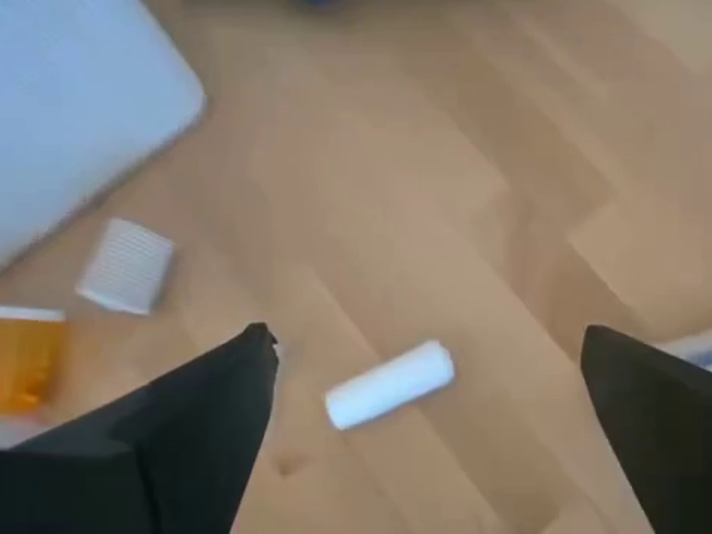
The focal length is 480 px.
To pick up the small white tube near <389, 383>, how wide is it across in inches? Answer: 1.1
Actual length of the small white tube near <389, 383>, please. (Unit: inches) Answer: 3.2
